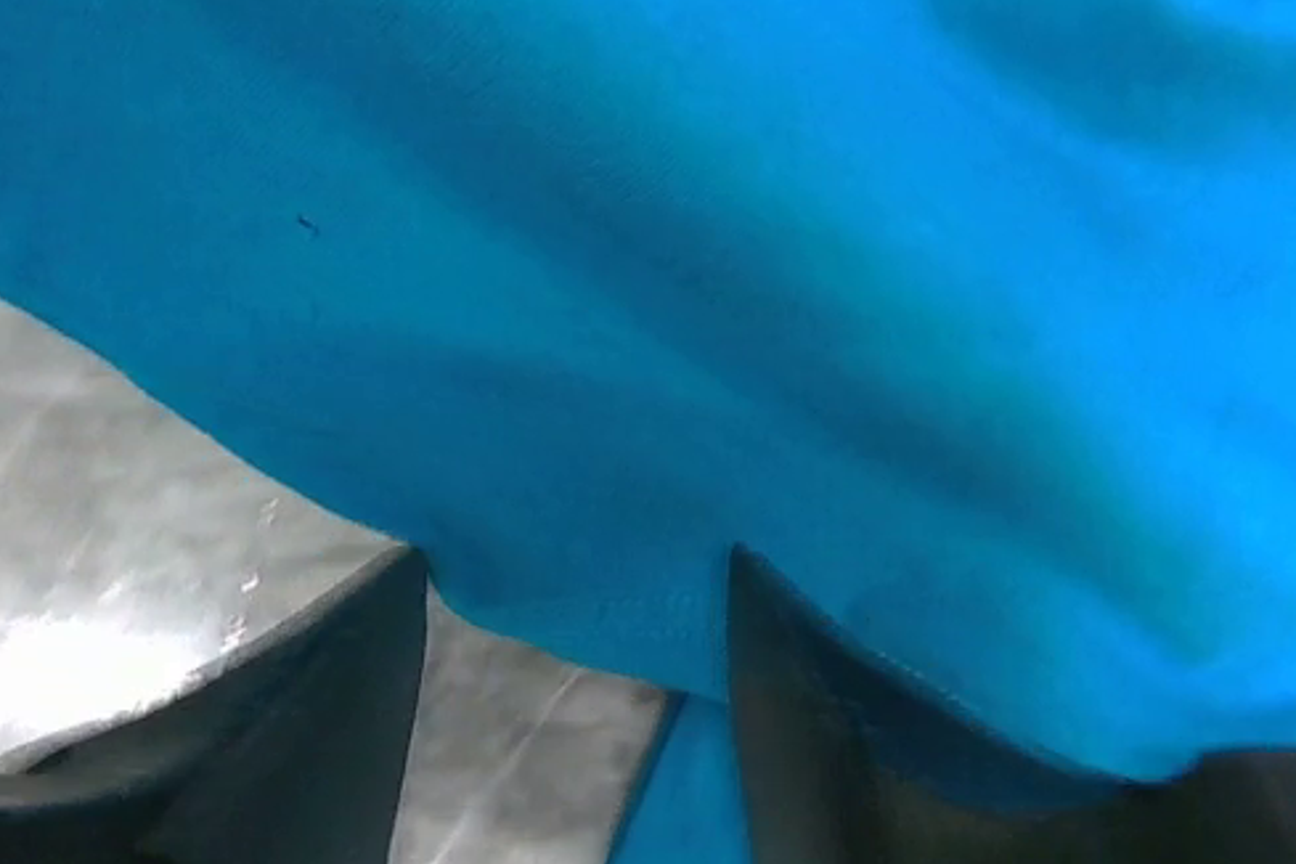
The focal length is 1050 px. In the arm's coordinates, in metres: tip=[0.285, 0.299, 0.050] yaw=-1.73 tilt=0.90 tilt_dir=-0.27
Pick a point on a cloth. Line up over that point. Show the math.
Cloth: at (915, 210)
Where the gripper would land: (560, 566)
Gap right in the picture ≈ 0.049 m
Gap up in the picture ≈ 0.053 m
Picture right, in the arm's axes = (cos(yaw), sin(yaw)) = (cos(-1.73), sin(-1.73)) = (-0.159, -0.987)
Picture up, in the arm's axes = (-sin(yaw), cos(yaw)) = (0.987, -0.159)
Move = gap right · picture right + gap up · picture up = 0.049 · (-0.159, -0.987) + 0.053 · (0.987, -0.159) = (0.045, -0.057) m
Goal = tip + move = (0.285, 0.299) + (0.045, -0.057) = (0.330, 0.242) m
Distance to move = √(0.045² + (-0.057)²) = 0.073 m
Lined up already (within 0.02 m)? 0.073 ≥ 0.02, so no
